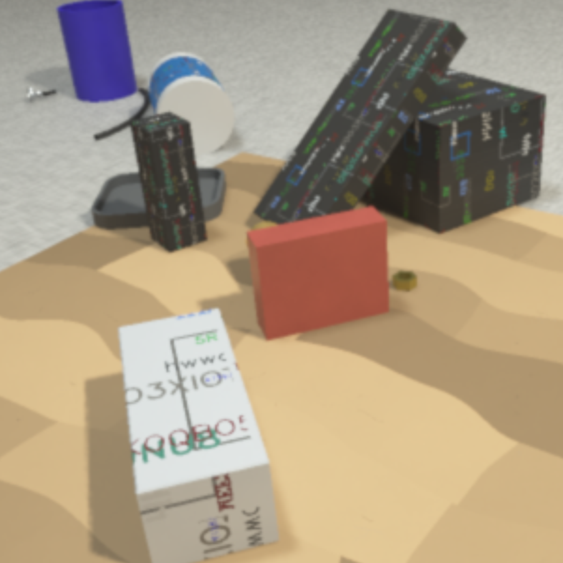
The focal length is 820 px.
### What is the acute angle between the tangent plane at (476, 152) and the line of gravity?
0 degrees

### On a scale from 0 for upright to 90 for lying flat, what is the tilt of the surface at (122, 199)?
90 degrees

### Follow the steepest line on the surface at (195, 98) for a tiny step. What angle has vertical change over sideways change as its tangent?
90 degrees

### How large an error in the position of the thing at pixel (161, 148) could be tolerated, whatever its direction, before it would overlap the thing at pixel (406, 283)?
5.6 in

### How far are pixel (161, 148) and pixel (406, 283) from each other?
6.9 in

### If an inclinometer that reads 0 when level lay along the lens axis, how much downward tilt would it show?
29 degrees

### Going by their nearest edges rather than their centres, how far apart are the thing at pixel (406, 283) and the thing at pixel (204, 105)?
11.2 in

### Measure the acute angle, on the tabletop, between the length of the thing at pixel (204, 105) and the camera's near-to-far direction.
10 degrees

